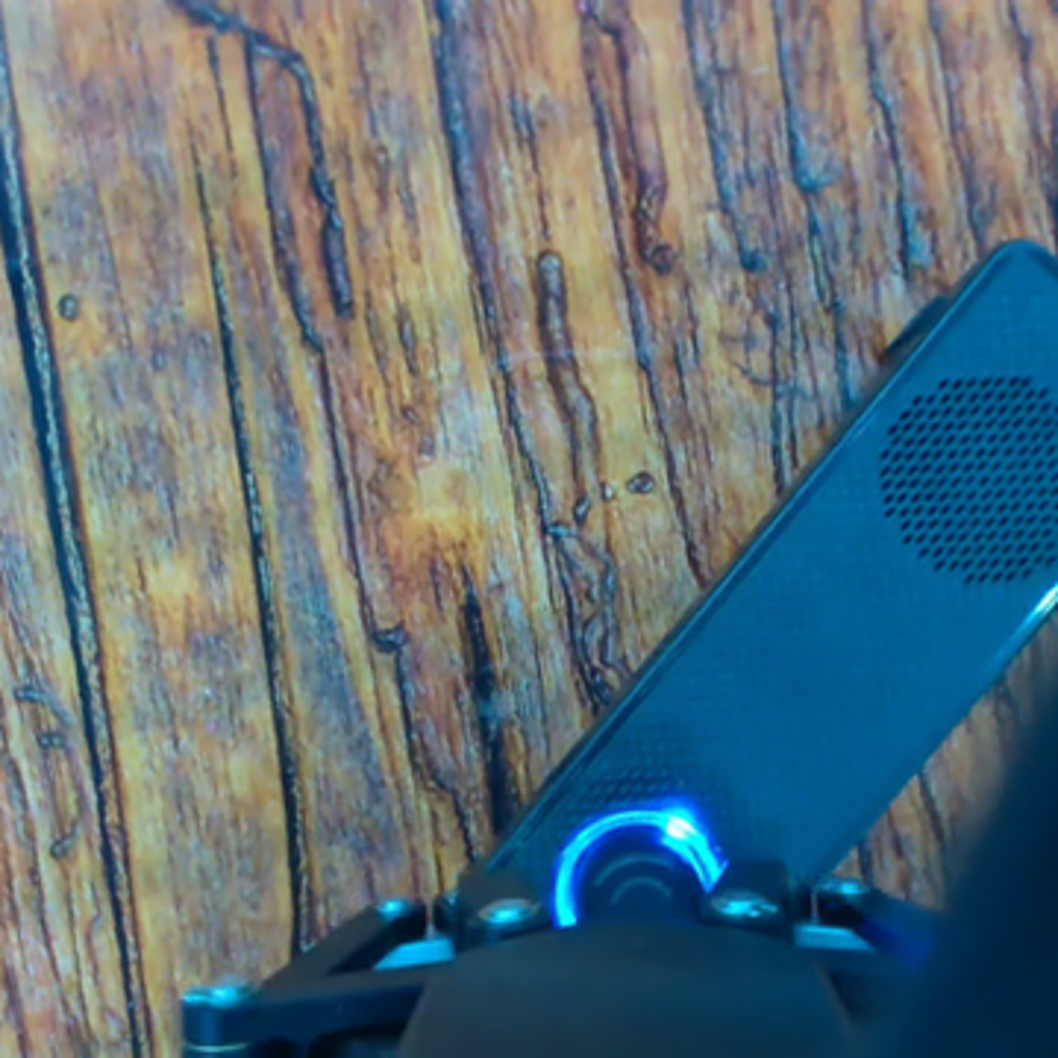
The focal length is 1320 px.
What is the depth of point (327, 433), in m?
0.322
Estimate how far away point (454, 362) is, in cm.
32.3
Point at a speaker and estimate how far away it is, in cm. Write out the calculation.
Pixel: (803, 692)
Endpoints: (750, 545), (962, 713)
Span in the image = sqrt((962 - 750)**2 + (713 - 545)**2) = 270 px
True span ~ 5.8 cm
Depth = focal length * true span / span in the image = 1320 * 5.8 / 270 = 28.4 cm
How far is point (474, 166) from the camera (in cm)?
31.8
